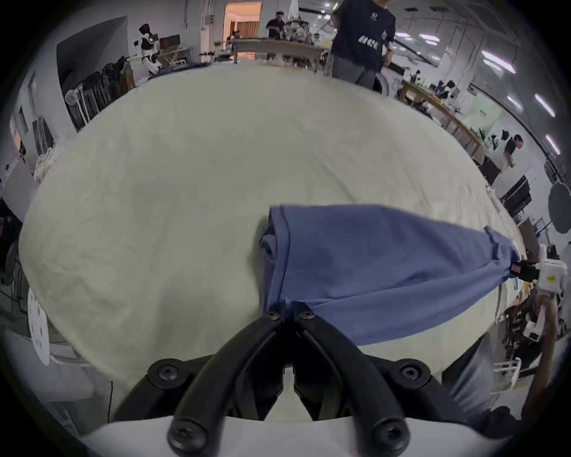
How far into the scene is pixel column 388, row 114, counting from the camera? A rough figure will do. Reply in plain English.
Roughly 0.32 metres.
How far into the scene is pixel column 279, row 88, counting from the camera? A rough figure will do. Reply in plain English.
Roughly 0.27 metres.
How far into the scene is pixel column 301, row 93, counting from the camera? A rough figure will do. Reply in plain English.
Roughly 0.27 metres.
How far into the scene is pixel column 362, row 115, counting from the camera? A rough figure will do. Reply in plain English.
Roughly 0.27 metres.
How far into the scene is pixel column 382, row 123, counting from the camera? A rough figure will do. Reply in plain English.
Roughly 0.27 metres.
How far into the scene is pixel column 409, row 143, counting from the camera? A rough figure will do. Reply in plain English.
Roughly 0.26 metres.
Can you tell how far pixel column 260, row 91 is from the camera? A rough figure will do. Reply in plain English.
I'd estimate 0.25 metres.
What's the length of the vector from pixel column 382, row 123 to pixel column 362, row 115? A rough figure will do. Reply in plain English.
I get 0.05 metres.
